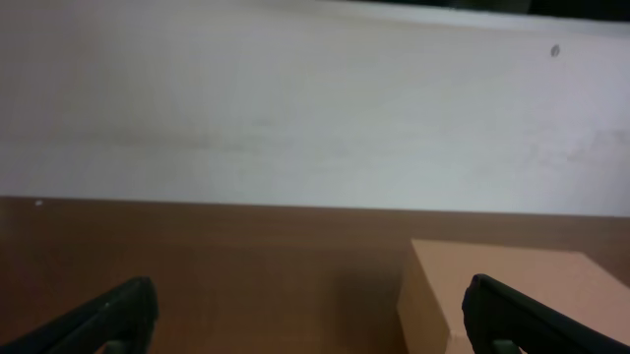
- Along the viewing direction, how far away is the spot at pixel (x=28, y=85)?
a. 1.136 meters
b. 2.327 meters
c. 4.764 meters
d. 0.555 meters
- d
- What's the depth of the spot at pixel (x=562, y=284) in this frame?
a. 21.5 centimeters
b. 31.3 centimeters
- b
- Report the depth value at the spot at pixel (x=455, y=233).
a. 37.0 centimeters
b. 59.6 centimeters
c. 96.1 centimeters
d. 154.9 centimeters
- b
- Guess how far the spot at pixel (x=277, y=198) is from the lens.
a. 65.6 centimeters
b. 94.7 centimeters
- a
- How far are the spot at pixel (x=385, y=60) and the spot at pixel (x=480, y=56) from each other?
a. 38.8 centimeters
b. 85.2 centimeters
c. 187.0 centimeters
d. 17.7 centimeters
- d
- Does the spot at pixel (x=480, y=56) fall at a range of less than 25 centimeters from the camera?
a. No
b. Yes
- a
